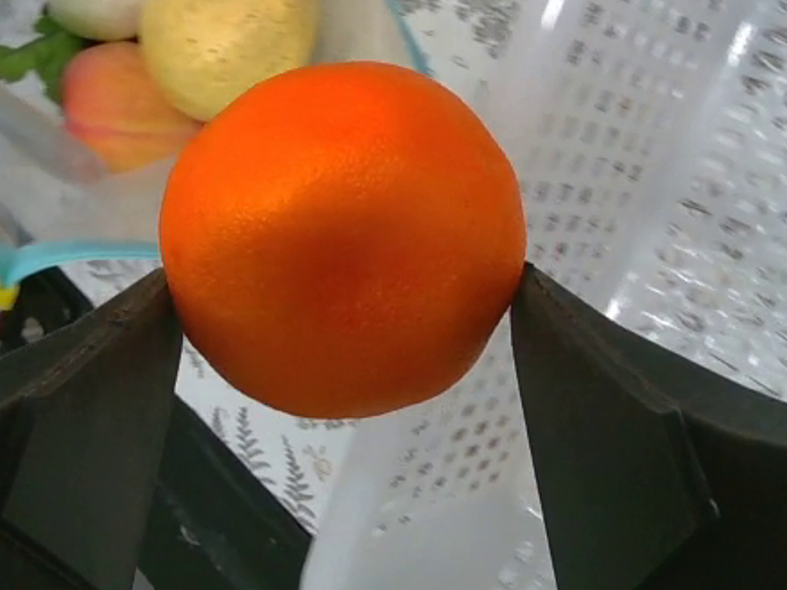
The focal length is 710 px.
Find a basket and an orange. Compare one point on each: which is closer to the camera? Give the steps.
Basket: pixel (707, 106), depth: about 25.2 cm
Orange: pixel (345, 228), depth: about 12.1 cm
Depths: 12.1 < 25.2
Closer: orange
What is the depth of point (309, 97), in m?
0.127
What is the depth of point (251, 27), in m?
0.272
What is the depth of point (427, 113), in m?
0.128
